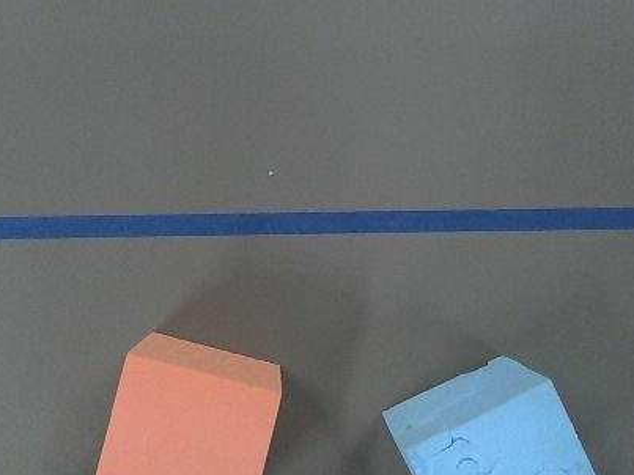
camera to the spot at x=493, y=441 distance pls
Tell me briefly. I'd say 27.8 centimeters.
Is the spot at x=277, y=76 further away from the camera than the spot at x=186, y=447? Yes.
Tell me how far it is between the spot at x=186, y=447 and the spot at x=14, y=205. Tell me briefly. 13.7 centimeters or so.
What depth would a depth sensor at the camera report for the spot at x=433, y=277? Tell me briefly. Approximately 33.4 centimeters.
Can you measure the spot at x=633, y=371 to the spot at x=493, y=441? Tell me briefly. Around 10.2 centimeters, point to point.
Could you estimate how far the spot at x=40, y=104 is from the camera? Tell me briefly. Maybe 32.1 centimeters.
